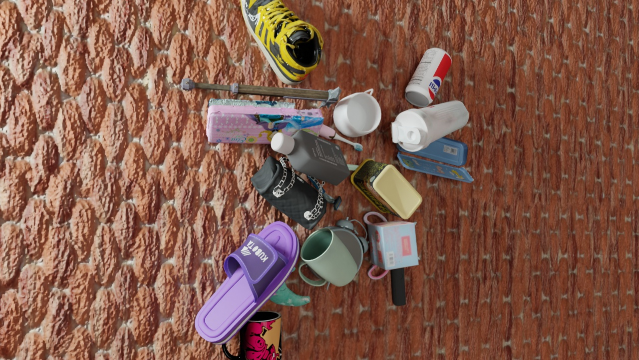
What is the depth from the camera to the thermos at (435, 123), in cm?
107.1
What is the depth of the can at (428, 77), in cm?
110.4
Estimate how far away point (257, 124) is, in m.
0.899
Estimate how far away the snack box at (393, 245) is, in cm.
100.9
